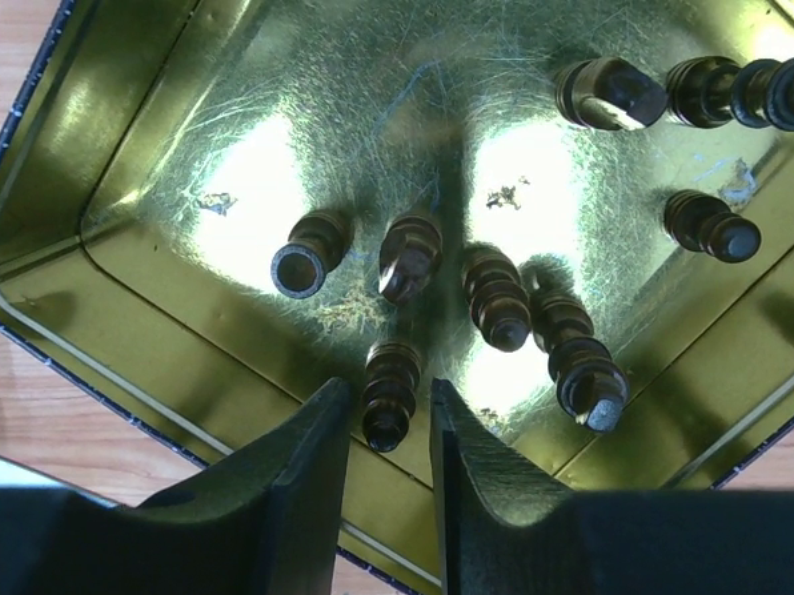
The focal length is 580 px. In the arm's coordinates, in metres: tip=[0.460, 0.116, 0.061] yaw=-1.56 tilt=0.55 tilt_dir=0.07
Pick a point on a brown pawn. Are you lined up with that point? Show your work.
Brown pawn: pixel (493, 282)
Where the gripper would land: (389, 387)
Gap right in the image ≈ 0.027 m
Gap up in the image ≈ 0.027 m
Image right, in the arm's axes = (cos(yaw), sin(yaw)) = (cos(-1.56), sin(-1.56)) = (0.011, -1.000)
Image up, in the arm's axes = (-sin(yaw), cos(yaw)) = (1.000, 0.011)
Move = gap right × image right + gap up × image up = 0.027 × (0.011, -1.000) + 0.027 × (1.000, 0.011) = (0.027, -0.027) m
Goal = tip + move = (0.460, 0.116) + (0.027, -0.027) = (0.487, 0.089) m
Length of the move = √(0.027² + (-0.027)²) = 0.038 m
Lined up (within 0.02 m)? 0.038 ≥ 0.02, so no
